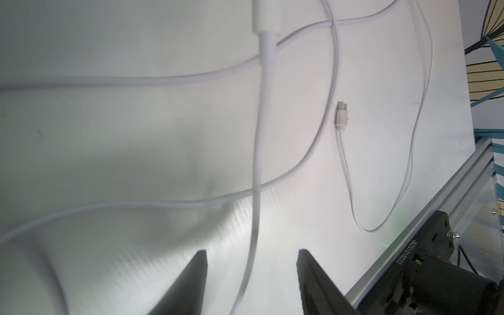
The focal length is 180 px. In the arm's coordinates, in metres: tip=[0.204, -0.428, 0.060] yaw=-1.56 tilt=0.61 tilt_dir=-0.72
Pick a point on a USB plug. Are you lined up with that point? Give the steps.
USB plug: at (342, 118)
Spot straight below the gripper: (226, 225)
Offset right in the picture ≈ 0.116 m
Offset up in the picture ≈ 0.084 m
Picture right, in the arm's axes = (cos(yaw), sin(yaw)) = (cos(-1.56), sin(-1.56)) = (0.011, -1.000)
Picture up, in the arm's axes = (-sin(yaw), cos(yaw)) = (1.000, 0.011)
Move = offset right × picture right + offset up × picture up = 0.116 × (0.011, -1.000) + 0.084 × (1.000, 0.011) = (0.085, -0.115) m
New position = tip + move = (0.204, -0.428) + (0.085, -0.115) = (0.289, -0.543) m
Distance to move = √(0.085² + (-0.115)²) = 0.143 m
Lined up (within 0.02 m)? 0.143 ≥ 0.02, so no
